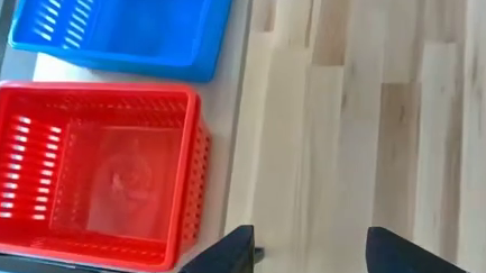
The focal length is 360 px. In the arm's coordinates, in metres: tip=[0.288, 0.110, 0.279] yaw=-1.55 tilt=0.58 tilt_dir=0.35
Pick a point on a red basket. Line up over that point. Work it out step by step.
Red basket: pixel (88, 189)
Going straight down, the gripper lands at: (352, 249)
Error right in the picture ≈ -0.205 m
Error up in the picture ≈ 0.048 m
Picture right, in the arm's axes = (cos(yaw), sin(yaw)) = (cos(-1.55), sin(-1.55)) = (0.021, -1.000)
Picture up, in the arm's axes = (-sin(yaw), cos(yaw)) = (1.000, 0.021)
Move = error right × picture right + error up × picture up = -0.205 × (0.021, -1.000) + 0.048 × (1.000, 0.021) = (0.044, 0.206) m
New position = tip + move = (0.288, 0.110) + (0.044, 0.206) = (0.332, 0.316) m
Length of the move = √(0.044² + 0.206²) = 0.211 m
Already lined up (within 0.02 m)? 0.211 ≥ 0.02, so no
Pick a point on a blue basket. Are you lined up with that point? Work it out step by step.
Blue basket: pixel (122, 24)
Going straight down, the gripper lands at: (352, 249)
Error right in the picture ≈ -0.188 m
Error up in the picture ≈ 0.197 m
Picture right, in the arm's axes = (cos(yaw), sin(yaw)) = (cos(-1.55), sin(-1.55)) = (0.021, -1.000)
Picture up, in the arm's axes = (-sin(yaw), cos(yaw)) = (1.000, 0.021)
Move = error right × picture right + error up × picture up = -0.188 × (0.021, -1.000) + 0.197 × (1.000, 0.021) = (0.193, 0.192) m
New position = tip + move = (0.288, 0.110) + (0.193, 0.192) = (0.481, 0.302) m
Length of the move = √(0.193² + 0.192²) = 0.272 m
Lined up (within 0.02 m)? 0.272 ≥ 0.02, so no
